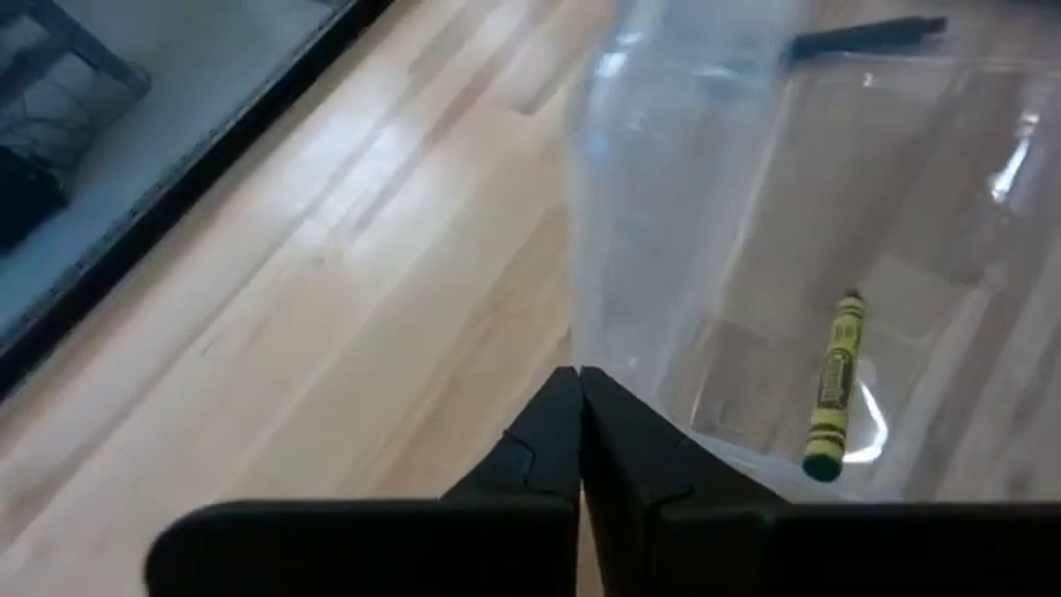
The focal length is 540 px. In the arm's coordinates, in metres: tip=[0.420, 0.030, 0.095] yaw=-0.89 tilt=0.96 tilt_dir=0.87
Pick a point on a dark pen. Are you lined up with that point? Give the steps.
Dark pen: pixel (871, 33)
Spot straight below the gripper: (635, 500)
Offset right in the picture ~ 0.133 m
Offset up in the picture ~ 0.197 m
Picture right, in the arm's axes = (cos(yaw), sin(yaw)) = (cos(-0.89), sin(-0.89)) = (0.629, -0.777)
Picture up, in the arm's axes = (-sin(yaw), cos(yaw)) = (0.777, 0.629)
Move = offset right * picture right + offset up * picture up = 0.133 * (0.629, -0.777) + 0.197 * (0.777, 0.629) = (0.237, 0.021) m
Target = tip + move = (0.420, 0.030) + (0.237, 0.021) = (0.657, 0.051) m
Distance to move = sqrt(0.237**2 + 0.021**2) = 0.238 m
Lined up (within 0.02 m)? 0.238 >= 0.02, so no
